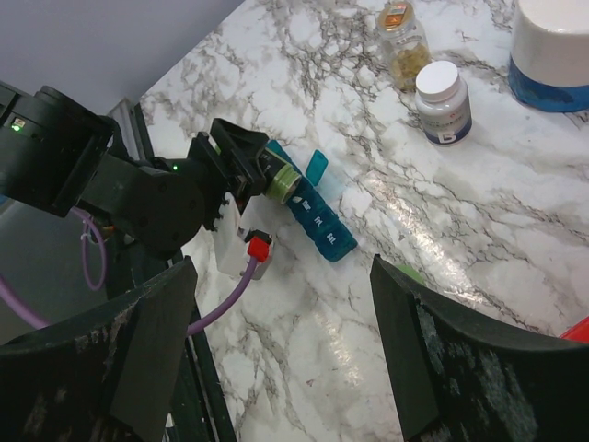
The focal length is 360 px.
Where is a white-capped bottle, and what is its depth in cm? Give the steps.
Location: (443, 103)
Edges: (416, 106), (469, 99)
Size in pixels = sqrt((469 - 416)^2 + (106 - 99)^2) = 53 px
Physical size: about 5.0 cm
Depth = focal length * physical size / size in pixels = 360 * 5.0 / 53 = 34.0 cm
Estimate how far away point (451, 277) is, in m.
0.353
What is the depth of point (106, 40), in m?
0.706
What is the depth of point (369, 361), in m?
0.361
